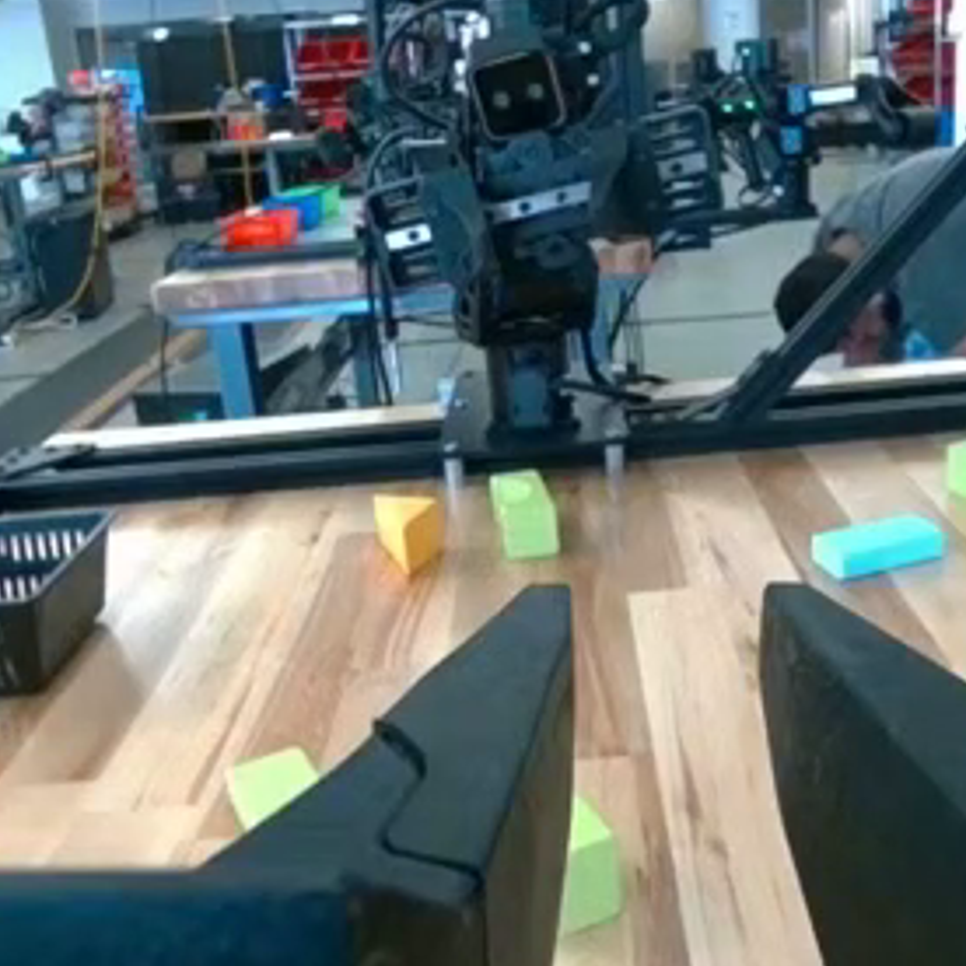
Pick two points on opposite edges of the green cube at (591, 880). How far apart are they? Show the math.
Real span ≈ 3.6 cm
Endpoints: (591, 810), (591, 925)
Span in the image = 925 - 810 = 115 px
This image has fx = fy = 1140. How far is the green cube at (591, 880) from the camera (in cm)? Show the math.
Depth = focal length × real span / span in the image = 1140 × 3.6 / 115 = 35.7 cm
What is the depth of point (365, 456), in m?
0.775
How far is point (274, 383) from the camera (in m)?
2.000
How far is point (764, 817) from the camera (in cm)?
39.9
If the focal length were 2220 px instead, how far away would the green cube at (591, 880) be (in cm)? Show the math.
Depth = focal length × real span / span in the image = 2220 × 3.6 / 115 = 69.5 cm
